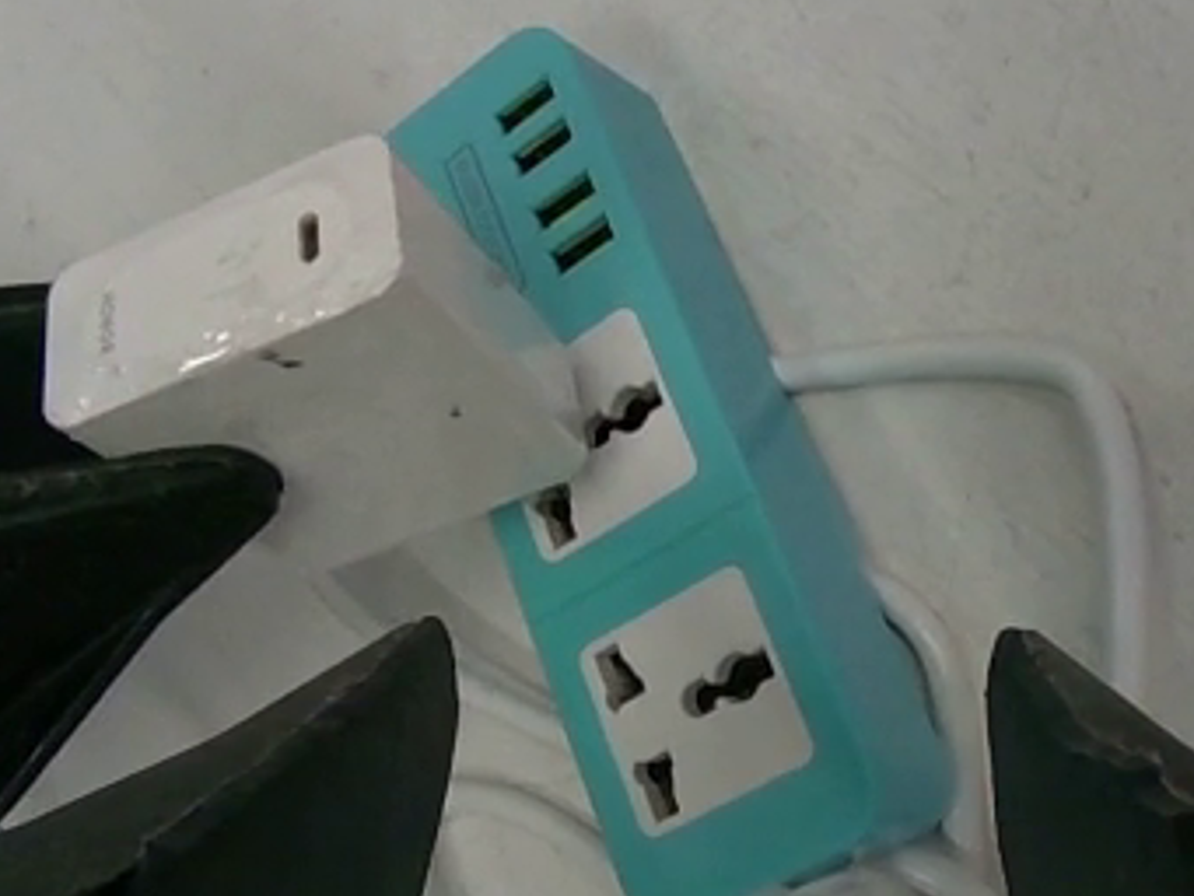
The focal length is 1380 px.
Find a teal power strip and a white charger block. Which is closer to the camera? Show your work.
Teal power strip: pixel (730, 680), depth: about 21.8 cm
White charger block: pixel (320, 323), depth: about 17.3 cm
Compare the depths: 17.3 < 21.8
Answer: white charger block
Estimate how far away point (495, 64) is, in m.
0.25
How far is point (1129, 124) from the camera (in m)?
0.23
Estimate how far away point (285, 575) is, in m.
0.32
